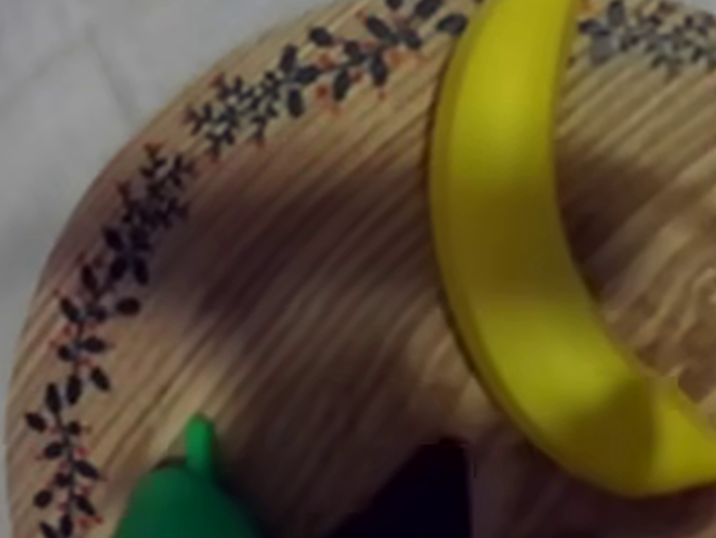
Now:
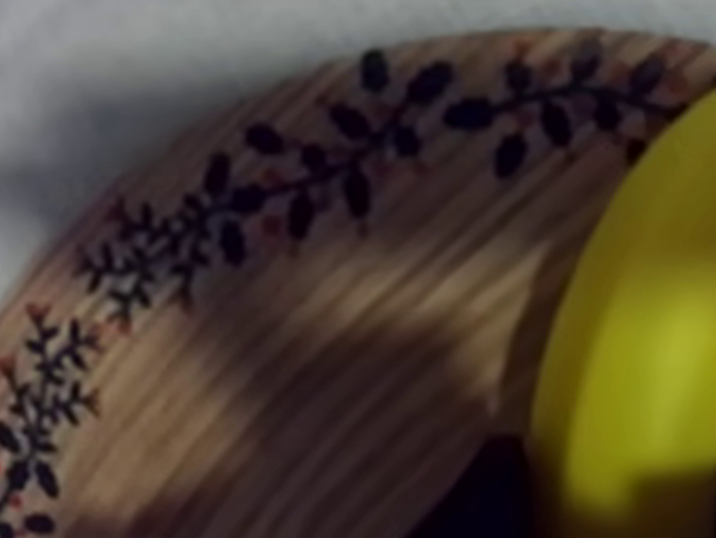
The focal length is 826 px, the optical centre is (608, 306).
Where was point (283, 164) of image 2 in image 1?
[330, 55]
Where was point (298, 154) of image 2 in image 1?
[341, 49]
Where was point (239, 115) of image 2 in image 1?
[303, 24]
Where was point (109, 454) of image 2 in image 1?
[190, 249]
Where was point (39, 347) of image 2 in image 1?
[150, 173]
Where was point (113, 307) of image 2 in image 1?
[208, 144]
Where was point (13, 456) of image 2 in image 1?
[117, 253]
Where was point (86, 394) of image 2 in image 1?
[180, 206]
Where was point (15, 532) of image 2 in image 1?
[108, 314]
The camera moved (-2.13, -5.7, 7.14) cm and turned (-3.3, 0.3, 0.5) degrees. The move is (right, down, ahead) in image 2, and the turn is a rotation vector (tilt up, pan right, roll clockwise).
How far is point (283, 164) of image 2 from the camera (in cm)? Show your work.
In image 1: (330, 55)
Lens distortion: too large to triangulate
Depth ≈ 14.0 cm
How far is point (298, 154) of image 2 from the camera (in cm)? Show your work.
In image 1: (341, 49)
Lens distortion: too large to triangulate
Depth ≈ 14.0 cm
